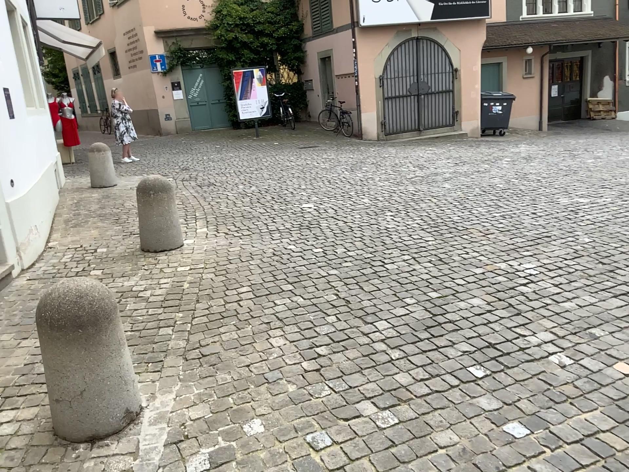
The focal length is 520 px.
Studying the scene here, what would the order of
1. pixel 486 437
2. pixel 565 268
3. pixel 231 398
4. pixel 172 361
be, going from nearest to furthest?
pixel 486 437, pixel 231 398, pixel 172 361, pixel 565 268

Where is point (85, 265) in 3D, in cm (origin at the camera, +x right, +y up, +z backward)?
(-199, -26, -466)

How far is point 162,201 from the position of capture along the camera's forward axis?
15.9 ft

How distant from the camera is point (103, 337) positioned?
232cm

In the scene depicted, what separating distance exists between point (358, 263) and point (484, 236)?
4.59ft

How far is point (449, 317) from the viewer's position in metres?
3.33

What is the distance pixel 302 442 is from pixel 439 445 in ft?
1.89

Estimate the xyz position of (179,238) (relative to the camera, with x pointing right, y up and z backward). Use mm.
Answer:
(-1216, -21, -4902)

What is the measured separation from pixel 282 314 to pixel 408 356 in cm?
94

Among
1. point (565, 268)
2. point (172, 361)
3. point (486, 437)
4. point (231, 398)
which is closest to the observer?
point (486, 437)

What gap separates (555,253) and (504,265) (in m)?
0.59

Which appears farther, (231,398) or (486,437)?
(231,398)

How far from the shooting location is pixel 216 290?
3.93 metres

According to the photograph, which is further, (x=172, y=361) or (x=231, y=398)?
(x=172, y=361)

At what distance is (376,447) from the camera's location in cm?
218

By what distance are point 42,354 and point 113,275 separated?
2049 mm

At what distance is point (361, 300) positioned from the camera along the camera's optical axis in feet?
12.0

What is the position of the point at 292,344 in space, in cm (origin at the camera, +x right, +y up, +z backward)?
(-10, -63, -307)

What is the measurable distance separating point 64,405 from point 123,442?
311 mm

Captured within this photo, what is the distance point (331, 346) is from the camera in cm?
302

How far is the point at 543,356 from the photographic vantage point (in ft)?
9.28

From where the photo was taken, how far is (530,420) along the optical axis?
7.59 ft
